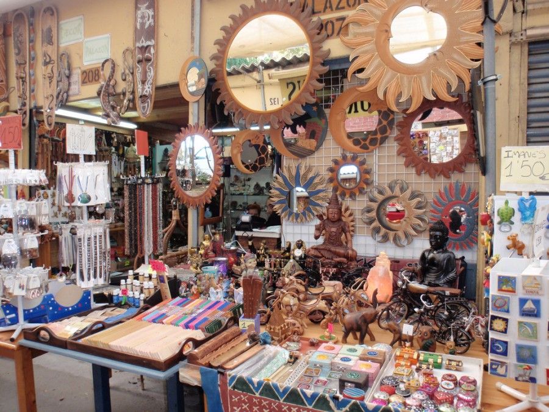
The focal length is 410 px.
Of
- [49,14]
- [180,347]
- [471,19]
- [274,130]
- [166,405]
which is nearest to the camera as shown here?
[180,347]

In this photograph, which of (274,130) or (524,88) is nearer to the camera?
(524,88)

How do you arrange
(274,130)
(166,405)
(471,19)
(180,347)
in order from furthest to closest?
(274,130)
(166,405)
(471,19)
(180,347)

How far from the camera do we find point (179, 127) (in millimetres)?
7250

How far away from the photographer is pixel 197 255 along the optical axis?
3.88 meters

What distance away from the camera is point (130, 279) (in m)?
3.56

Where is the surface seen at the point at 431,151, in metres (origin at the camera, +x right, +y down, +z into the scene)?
(1.28, -0.44, 3.32)

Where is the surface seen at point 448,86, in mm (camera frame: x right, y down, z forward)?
(1377, -945, 3223)

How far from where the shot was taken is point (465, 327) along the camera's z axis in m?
2.24

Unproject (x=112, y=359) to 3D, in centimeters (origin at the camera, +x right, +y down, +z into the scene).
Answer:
(-89, 85, 225)

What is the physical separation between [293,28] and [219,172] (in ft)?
4.95

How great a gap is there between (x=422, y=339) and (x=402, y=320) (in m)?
0.33

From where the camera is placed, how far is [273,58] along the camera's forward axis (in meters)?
3.63

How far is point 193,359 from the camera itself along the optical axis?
208 centimetres

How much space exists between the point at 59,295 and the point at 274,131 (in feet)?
7.49

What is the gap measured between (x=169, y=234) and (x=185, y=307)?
203 centimetres

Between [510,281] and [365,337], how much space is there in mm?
1032

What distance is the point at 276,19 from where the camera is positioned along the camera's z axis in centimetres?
354

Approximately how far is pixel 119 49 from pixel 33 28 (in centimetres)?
158

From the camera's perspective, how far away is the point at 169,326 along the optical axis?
8.38 ft

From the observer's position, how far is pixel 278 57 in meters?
3.60

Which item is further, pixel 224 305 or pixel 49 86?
pixel 49 86
